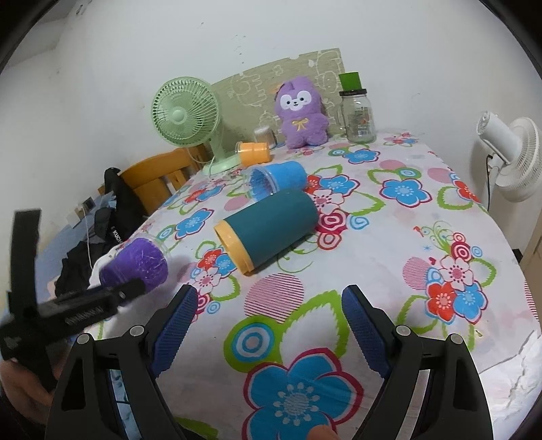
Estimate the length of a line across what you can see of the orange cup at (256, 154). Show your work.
True size ≈ 7.9 cm
Edge pixels: (238, 154), (270, 154)
Apparent size = 270 - 238 = 32 px
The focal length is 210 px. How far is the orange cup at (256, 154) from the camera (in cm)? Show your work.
Distance = focal length × true size / apparent size = 210 × 7.9 / 32 = 51.8 cm
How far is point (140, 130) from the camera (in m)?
0.744
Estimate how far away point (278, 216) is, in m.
0.213
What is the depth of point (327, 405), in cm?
9.9
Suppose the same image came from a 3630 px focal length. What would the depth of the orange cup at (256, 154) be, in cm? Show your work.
Distance = focal length × true size / apparent size = 3630 × 7.9 / 32 = 896.2 cm
